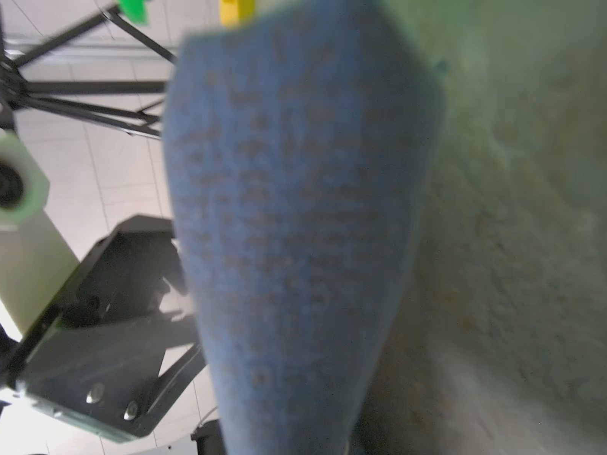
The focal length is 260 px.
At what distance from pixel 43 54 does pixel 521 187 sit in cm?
50.4

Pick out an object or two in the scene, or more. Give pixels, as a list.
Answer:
- pillowcase [297, 197]

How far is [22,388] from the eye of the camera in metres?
0.096

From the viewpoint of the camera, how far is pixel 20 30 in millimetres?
477

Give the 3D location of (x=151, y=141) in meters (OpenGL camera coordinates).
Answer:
(-0.403, 0.210, -0.644)

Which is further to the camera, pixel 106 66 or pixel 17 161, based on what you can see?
pixel 106 66

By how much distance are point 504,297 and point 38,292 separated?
21.2 cm

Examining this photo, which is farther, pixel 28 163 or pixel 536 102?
pixel 28 163

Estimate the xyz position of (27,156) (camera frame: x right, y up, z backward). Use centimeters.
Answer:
(-13.3, 3.2, -11.1)

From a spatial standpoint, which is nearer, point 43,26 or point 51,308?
point 51,308

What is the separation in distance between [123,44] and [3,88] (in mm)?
356

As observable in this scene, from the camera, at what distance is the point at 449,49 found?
0.084 metres

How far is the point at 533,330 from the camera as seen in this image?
0.075 m

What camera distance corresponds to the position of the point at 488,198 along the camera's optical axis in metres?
0.081

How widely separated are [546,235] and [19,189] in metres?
0.198

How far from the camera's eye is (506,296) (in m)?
0.080

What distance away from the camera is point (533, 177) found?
70mm

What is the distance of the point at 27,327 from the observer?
119mm
